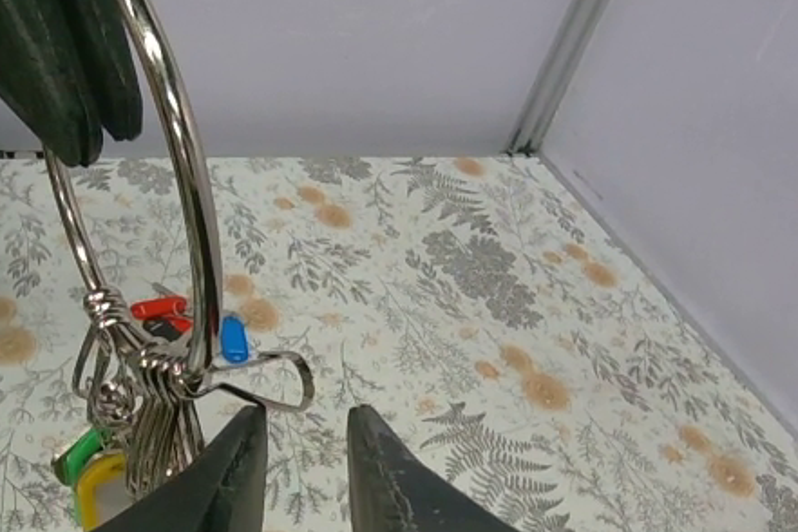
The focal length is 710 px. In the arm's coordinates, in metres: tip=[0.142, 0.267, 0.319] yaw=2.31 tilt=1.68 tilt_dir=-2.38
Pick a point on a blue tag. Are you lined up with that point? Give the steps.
Blue tag: at (236, 346)
Where the gripper would land, going straight down: below the picture
Offset right in the picture ≈ -0.004 m
Offset up in the picture ≈ 0.315 m
Picture right, in the arm's axes = (cos(yaw), sin(yaw)) = (cos(2.31), sin(2.31)) = (-0.674, 0.739)
Picture up, in the arm's axes = (-sin(yaw), cos(yaw)) = (-0.739, -0.674)
Move = offset right · picture right + offset up · picture up = -0.004 · (-0.674, 0.739) + 0.315 · (-0.739, -0.674) = (-0.230, -0.215) m
New position = tip + move = (0.142, 0.267) + (-0.230, -0.215) = (-0.088, 0.052) m
Distance to move = √((-0.230)² + (-0.215)²) = 0.315 m
Lined up (within 0.02 m)? 0.315 ≥ 0.02, so no
